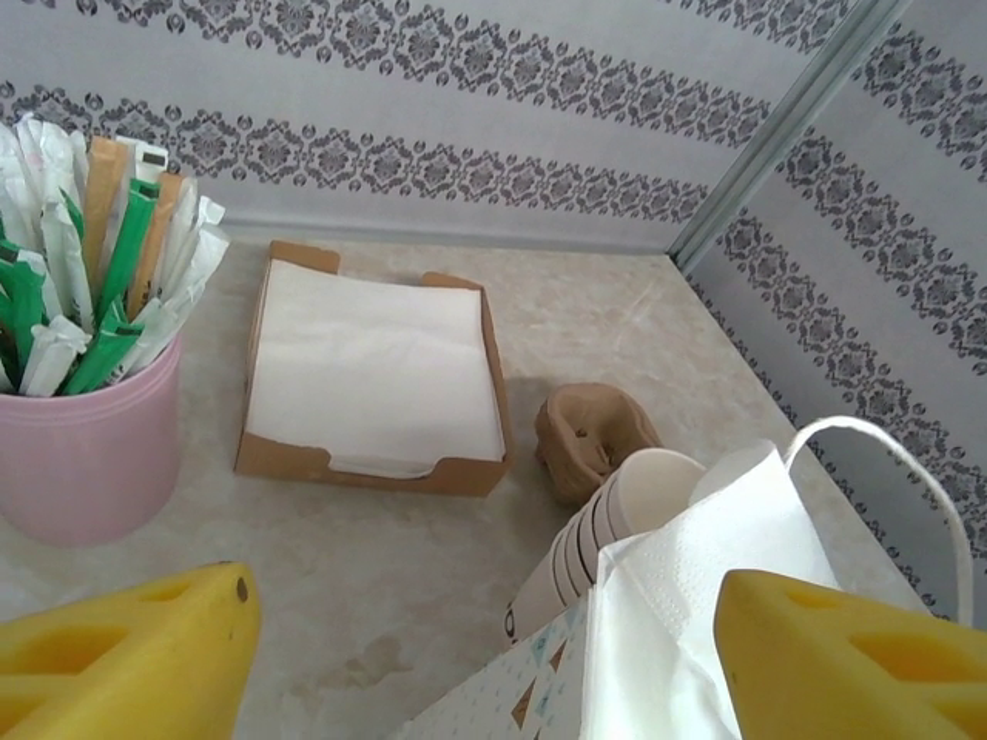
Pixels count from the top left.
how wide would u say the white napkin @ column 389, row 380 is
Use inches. 7.8
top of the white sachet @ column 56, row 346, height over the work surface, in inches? 8.6
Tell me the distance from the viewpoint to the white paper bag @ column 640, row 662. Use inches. 6.2
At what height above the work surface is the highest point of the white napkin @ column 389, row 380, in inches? 2.1
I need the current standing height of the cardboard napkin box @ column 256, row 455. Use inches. 2.0
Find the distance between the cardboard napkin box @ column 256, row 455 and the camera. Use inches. 16.9
